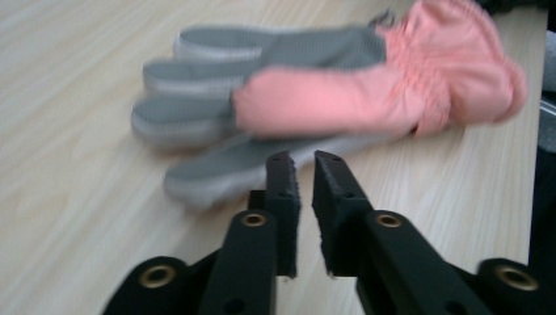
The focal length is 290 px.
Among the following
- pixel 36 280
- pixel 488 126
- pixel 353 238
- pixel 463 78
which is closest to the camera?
pixel 353 238

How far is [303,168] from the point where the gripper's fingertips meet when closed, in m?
0.057

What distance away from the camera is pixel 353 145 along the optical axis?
16.0 cm

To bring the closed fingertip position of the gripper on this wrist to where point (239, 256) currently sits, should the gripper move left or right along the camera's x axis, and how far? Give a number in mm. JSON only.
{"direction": "left", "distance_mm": 18}

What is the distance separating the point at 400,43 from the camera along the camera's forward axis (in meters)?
0.171

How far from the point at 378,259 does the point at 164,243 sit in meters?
0.115

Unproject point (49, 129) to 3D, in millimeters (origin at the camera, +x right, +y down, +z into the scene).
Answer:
(-133, -17, 163)

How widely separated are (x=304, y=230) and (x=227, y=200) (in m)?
0.045

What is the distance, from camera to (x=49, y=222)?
0.466 feet

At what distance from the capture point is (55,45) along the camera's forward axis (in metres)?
0.191

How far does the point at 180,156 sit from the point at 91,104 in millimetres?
67

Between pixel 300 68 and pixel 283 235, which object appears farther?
pixel 300 68

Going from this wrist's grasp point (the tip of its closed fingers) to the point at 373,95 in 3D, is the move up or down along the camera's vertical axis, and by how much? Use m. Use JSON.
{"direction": "up", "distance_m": 0.041}

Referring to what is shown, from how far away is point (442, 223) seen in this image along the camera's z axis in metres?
0.164

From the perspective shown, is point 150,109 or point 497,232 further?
point 497,232

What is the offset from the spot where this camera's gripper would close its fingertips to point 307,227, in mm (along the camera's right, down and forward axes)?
(6, 30, 41)

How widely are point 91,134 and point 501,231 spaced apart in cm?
24.7

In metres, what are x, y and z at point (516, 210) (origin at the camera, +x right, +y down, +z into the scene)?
(0.146, 0.032, 0.173)

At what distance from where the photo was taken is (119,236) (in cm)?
14.3

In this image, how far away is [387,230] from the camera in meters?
0.069

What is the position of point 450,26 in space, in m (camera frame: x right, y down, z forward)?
(0.103, -0.078, 0.169)

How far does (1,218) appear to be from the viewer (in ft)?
0.462

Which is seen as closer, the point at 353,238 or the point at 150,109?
the point at 353,238

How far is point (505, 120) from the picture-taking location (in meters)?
0.168

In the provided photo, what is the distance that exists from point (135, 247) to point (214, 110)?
0.261ft

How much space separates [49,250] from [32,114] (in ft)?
0.274

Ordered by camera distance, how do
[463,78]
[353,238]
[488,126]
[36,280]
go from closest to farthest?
[353,238]
[36,280]
[463,78]
[488,126]
